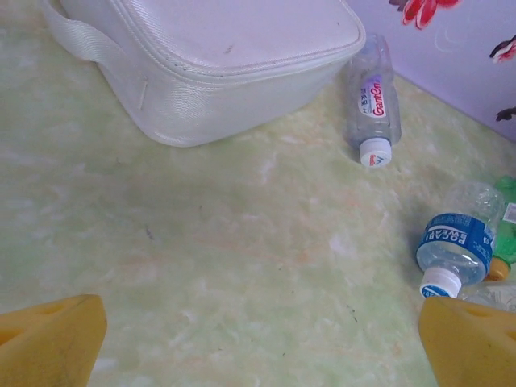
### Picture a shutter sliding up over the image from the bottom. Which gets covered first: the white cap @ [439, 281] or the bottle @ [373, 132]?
the white cap

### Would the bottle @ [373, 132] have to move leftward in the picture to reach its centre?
yes

